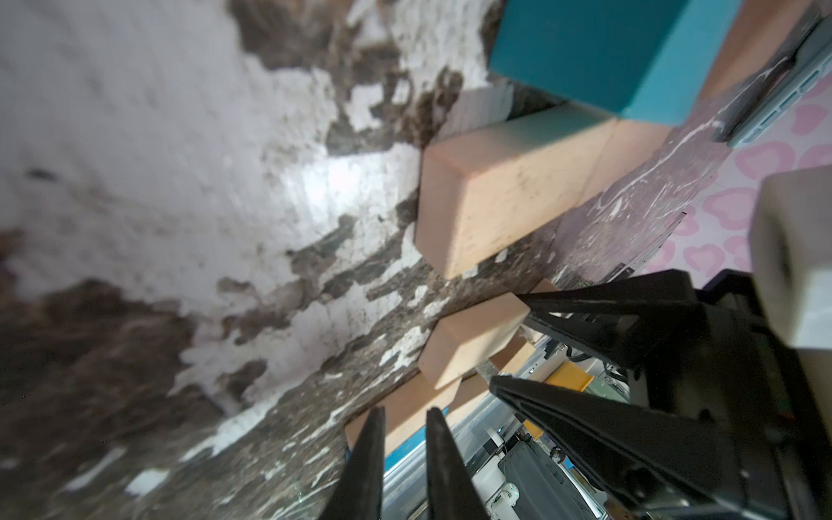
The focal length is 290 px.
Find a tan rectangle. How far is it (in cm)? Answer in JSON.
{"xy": [469, 334], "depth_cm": 12.3}
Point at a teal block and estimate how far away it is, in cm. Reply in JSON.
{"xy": [625, 56], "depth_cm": 4.3}
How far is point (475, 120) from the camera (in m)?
0.069
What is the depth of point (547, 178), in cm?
7.5
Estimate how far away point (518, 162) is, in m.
0.063
